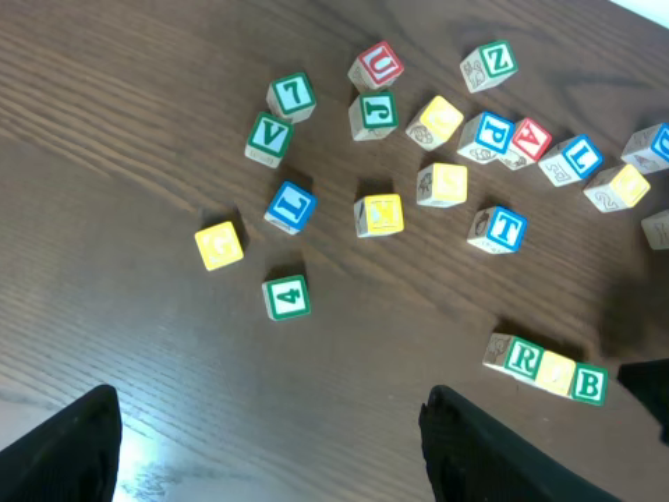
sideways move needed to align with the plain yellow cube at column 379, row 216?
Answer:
Right 9.0 cm
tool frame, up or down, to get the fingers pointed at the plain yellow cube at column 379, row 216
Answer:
Down
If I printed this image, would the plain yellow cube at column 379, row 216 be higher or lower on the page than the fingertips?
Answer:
Higher
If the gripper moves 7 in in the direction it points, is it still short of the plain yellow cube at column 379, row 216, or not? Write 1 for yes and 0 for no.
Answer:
1
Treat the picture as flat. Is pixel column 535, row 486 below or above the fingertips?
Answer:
Below
